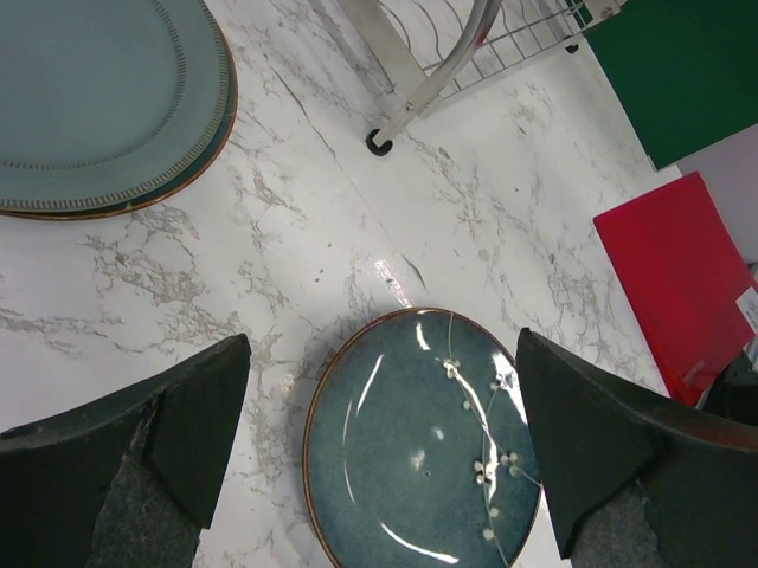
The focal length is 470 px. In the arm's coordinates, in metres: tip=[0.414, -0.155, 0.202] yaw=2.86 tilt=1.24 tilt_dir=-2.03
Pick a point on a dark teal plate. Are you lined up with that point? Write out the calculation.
Dark teal plate: pixel (411, 488)
Going straight down, the gripper lands at: (252, 392)
Offset right in the image ≈ 0.123 m
Offset up in the image ≈ -0.065 m
Image right, in the arm's axes = (cos(yaw), sin(yaw)) = (cos(2.86), sin(2.86)) = (-0.961, 0.278)
Image up, in the arm's axes = (-sin(yaw), cos(yaw)) = (-0.278, -0.961)
Move = offset right × image right + offset up × image up = 0.123 × (-0.961, 0.278) + (-0.065) × (-0.278, -0.961) = (-0.100, 0.097) m
New position = tip + move = (0.414, -0.155) + (-0.100, 0.097) = (0.314, -0.058) m
Distance to move = √((-0.100)² + 0.097²) = 0.139 m
Lined up (within 0.02 m)? 0.139 ≥ 0.02, so no
